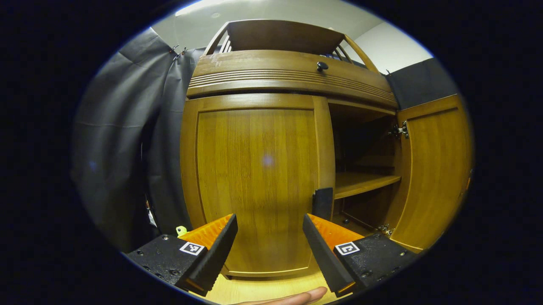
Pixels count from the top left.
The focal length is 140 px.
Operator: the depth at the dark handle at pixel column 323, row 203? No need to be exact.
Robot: roughly 201 mm
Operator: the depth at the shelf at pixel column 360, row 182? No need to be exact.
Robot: roughly 303 mm
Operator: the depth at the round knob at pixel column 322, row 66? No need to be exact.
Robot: roughly 208 mm
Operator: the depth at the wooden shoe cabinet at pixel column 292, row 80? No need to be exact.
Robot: roughly 215 mm
